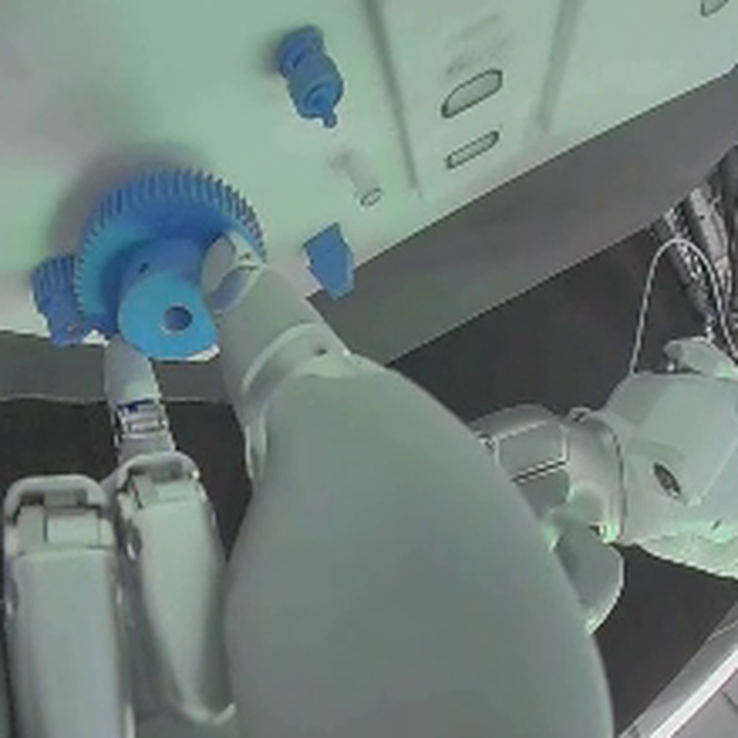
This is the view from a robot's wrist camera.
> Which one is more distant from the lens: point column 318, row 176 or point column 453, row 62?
point column 318, row 176
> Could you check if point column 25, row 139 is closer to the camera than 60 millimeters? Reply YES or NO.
NO
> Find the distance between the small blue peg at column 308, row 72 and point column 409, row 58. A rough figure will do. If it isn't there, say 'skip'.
35 millimeters
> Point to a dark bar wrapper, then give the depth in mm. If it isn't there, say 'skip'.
skip
